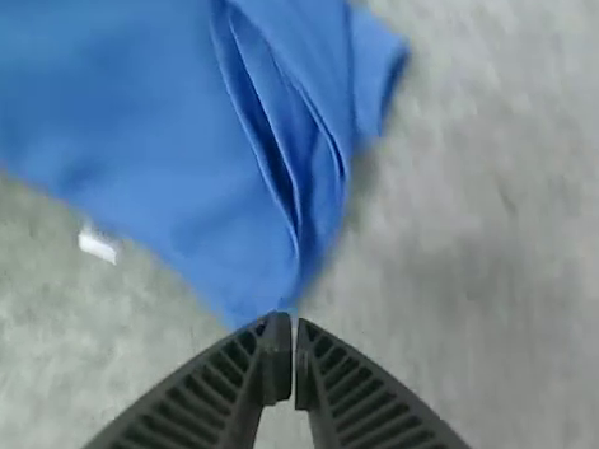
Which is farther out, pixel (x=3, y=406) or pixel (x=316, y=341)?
Pixel (x=3, y=406)

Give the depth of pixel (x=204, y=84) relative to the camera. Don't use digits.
Twenty-three centimetres

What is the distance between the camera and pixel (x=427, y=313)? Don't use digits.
Twenty-six centimetres

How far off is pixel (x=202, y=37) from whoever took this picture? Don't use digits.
Twenty-three centimetres

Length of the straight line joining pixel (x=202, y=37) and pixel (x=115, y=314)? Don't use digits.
Twelve centimetres

